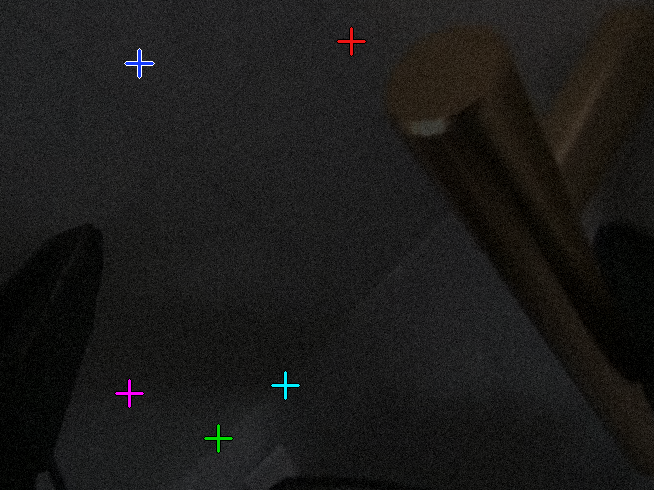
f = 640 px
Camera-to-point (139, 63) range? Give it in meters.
~0.532 metres
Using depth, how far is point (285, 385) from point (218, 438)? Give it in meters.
~0.131 metres
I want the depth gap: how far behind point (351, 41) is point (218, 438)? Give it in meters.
~0.321 metres
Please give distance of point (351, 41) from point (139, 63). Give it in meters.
~0.204 metres
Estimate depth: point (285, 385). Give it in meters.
~0.919 metres
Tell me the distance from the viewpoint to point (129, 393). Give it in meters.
~0.798 metres
